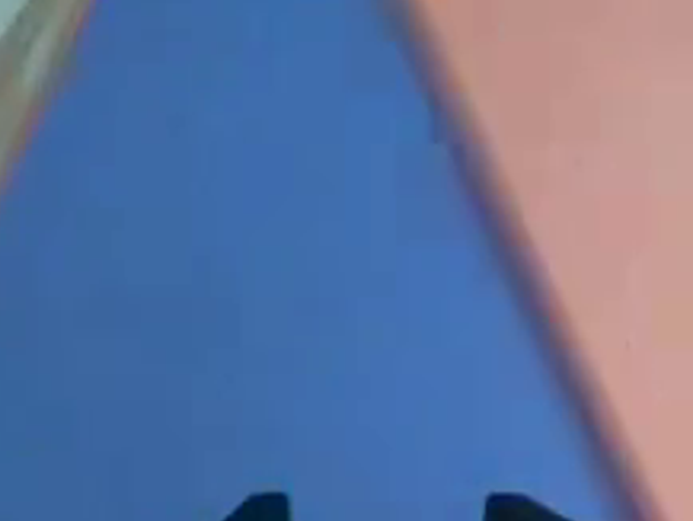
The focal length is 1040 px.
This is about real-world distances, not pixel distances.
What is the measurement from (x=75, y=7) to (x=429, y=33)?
65 millimetres

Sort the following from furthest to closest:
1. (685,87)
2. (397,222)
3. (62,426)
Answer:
(685,87)
(397,222)
(62,426)

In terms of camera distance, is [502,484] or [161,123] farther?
[502,484]

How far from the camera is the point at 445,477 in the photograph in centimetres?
18.1

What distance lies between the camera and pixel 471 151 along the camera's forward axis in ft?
0.620

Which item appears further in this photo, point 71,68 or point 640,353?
point 640,353

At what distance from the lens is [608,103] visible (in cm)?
21.2

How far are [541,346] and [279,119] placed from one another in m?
0.069

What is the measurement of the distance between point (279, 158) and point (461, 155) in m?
0.039

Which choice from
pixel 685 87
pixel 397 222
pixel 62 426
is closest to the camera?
pixel 62 426

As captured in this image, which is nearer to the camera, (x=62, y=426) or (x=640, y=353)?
(x=62, y=426)

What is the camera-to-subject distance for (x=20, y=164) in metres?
0.139

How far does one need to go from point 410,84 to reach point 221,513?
0.260 feet

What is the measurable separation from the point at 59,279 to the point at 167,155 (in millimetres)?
25

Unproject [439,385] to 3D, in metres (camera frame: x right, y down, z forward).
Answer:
(0.016, 0.022, 0.181)

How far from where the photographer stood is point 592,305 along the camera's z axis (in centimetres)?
20.7

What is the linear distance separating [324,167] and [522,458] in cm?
6.8

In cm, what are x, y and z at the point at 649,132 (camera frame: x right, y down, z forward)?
(6.2, -2.6, 22.0)

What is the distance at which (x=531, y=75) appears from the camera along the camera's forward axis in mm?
200

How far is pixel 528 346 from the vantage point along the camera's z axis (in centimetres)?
19.5

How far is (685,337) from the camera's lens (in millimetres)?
224

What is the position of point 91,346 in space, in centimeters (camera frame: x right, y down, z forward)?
(-3.6, 1.2, 14.3)

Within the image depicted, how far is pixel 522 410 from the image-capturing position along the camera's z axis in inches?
7.61
